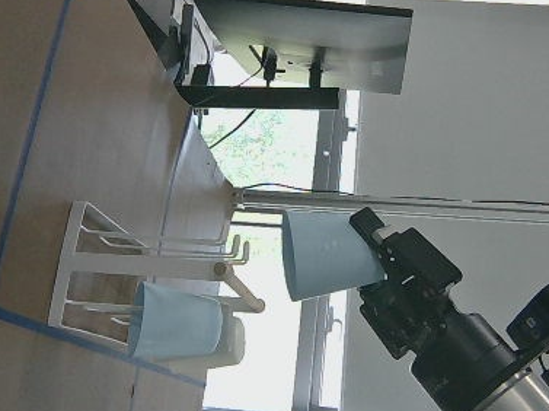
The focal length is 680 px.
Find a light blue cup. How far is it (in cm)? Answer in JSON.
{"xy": [328, 260], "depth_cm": 54.7}
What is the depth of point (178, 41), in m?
1.198
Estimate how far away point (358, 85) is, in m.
1.321
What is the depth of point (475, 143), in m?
2.615
